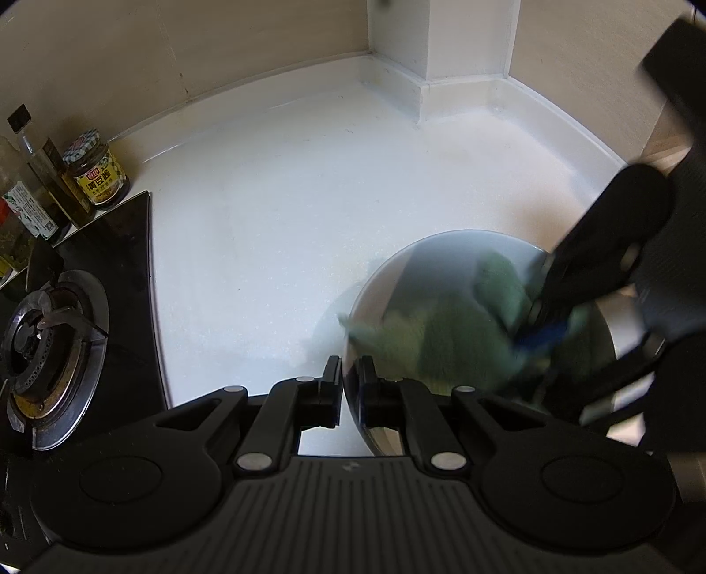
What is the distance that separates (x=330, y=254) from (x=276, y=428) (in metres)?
0.225

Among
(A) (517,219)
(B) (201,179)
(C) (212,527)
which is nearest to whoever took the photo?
(C) (212,527)

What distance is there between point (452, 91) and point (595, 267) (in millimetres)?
353

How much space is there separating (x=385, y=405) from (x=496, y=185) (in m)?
0.312

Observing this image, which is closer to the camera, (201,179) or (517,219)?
(517,219)

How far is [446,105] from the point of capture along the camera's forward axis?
388 mm

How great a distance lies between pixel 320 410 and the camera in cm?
10.1

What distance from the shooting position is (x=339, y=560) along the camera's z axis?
37 millimetres

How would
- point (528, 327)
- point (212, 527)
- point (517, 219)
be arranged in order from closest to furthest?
point (212, 527), point (528, 327), point (517, 219)

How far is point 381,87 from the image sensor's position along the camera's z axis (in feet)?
1.424

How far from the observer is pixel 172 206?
1.100ft

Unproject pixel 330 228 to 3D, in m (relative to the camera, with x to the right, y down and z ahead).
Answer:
(-0.022, -0.057, 0.303)

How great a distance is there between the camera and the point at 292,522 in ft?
0.146

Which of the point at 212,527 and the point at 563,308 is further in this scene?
the point at 563,308

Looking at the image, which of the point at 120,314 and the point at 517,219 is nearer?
the point at 120,314

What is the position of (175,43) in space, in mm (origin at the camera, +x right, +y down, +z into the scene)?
(-231, -317, 291)

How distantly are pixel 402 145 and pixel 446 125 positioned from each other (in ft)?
0.270

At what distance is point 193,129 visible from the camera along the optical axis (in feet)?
1.310

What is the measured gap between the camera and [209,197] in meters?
0.337

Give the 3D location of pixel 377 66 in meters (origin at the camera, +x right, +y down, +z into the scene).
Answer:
(0.034, -0.332, 0.413)

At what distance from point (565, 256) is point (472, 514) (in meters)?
0.154

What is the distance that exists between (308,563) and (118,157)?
20.63 inches

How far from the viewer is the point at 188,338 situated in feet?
0.819
